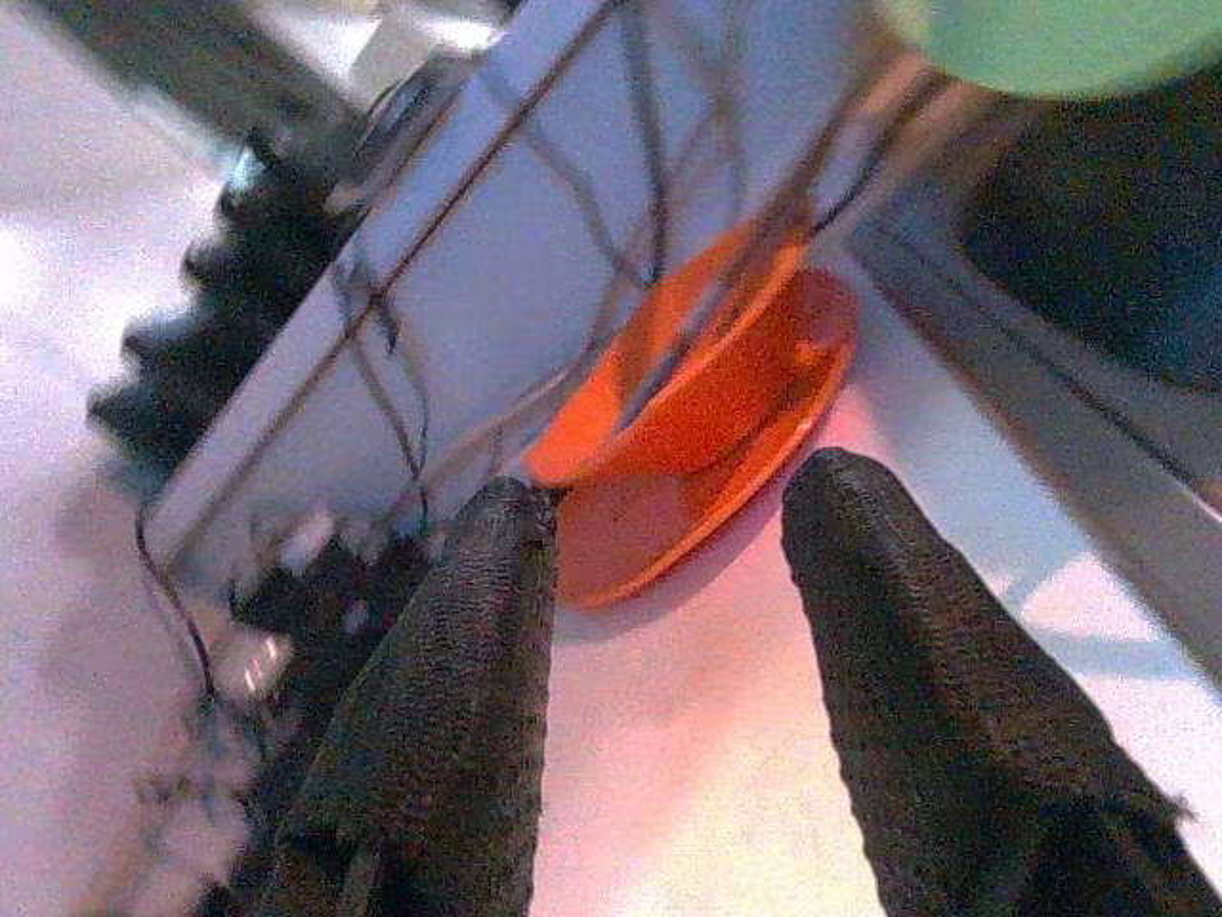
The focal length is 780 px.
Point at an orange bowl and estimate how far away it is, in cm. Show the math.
Location: (728, 386)
Opposite edges: (616, 476), (798, 235)
Apparent span = sqrt((798 - 616)^2 + (476 - 235)^2) = 302 px
Real span ≈ 13.6 cm
Depth = focal length * real span / apparent span = 780 * 13.6 / 302 = 35.1 cm
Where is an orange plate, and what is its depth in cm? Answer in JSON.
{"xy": [625, 526], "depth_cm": 41.5}
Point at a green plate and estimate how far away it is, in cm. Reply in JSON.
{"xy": [1066, 48], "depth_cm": 24.1}
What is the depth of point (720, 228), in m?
0.533
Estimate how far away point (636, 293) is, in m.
0.534
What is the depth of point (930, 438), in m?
0.273
